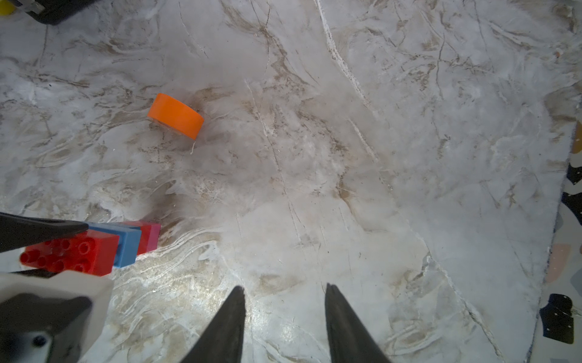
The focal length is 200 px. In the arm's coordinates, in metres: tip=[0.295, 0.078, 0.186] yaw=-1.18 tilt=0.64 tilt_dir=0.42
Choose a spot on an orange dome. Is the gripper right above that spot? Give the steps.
Orange dome: at (176, 115)
Going straight down, the gripper lands at: (290, 246)
Offset right in the picture: about -0.144 m
Offset up in the picture: about 0.150 m
Picture right, in the arm's axes = (cos(yaw), sin(yaw)) = (cos(-1.18), sin(-1.18)) = (0.381, -0.925)
Picture up, in the arm's axes = (-sin(yaw), cos(yaw)) = (0.925, 0.381)
Move = offset right * picture right + offset up * picture up = -0.144 * (0.381, -0.925) + 0.150 * (0.925, 0.381) = (0.084, 0.190) m
Goal = tip + move = (0.295, 0.078) + (0.084, 0.190) = (0.379, 0.268) m
Length of the move = sqrt(0.084^2 + 0.190^2) = 0.208 m
Lined up (within 0.02 m)? 0.208 >= 0.02, so no
